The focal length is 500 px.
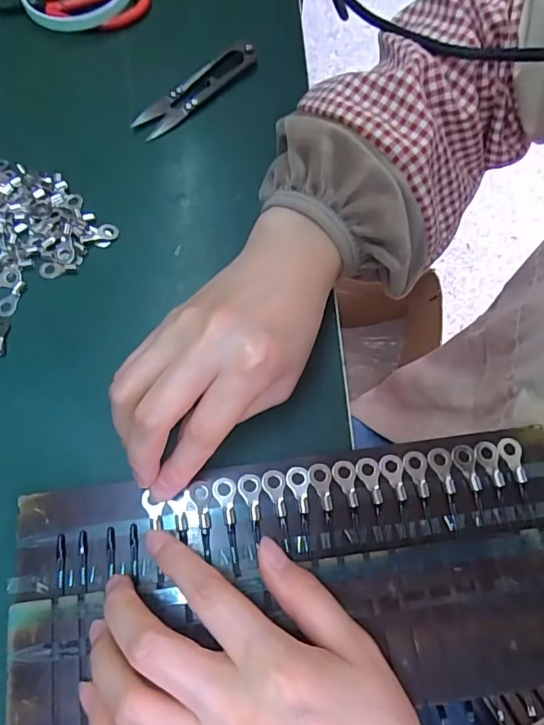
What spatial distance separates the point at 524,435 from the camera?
261 millimetres

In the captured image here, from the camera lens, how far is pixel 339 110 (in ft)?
0.92

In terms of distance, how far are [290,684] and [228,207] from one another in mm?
259

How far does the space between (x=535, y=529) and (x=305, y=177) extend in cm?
20.7

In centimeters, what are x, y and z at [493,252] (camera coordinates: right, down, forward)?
(51.7, -25.3, 121.5)

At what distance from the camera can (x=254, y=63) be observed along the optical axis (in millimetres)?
362

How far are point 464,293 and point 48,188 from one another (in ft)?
3.47

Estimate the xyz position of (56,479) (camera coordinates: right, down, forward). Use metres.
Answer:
(-0.110, 0.060, 0.245)

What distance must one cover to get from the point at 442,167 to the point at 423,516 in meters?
0.19

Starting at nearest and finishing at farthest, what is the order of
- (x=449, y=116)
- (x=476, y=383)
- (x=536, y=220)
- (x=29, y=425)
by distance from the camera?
(x=29, y=425)
(x=449, y=116)
(x=476, y=383)
(x=536, y=220)

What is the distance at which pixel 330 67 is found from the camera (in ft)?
4.93

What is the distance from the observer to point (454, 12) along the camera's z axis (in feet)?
0.95

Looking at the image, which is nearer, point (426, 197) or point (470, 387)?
point (426, 197)

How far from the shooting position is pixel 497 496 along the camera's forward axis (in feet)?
0.81

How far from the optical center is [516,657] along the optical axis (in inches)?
8.41

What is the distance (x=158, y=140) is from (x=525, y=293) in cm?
25.3

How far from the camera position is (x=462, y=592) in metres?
0.22

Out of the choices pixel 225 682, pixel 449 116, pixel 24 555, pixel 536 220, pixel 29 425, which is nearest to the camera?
pixel 225 682

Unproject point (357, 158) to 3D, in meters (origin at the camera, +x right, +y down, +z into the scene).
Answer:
(0.043, -0.102, 0.264)

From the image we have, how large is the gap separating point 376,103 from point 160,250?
0.476ft

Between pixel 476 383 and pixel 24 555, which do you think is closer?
pixel 24 555

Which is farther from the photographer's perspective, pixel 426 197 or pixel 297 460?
pixel 426 197

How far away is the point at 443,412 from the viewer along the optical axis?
1.304ft
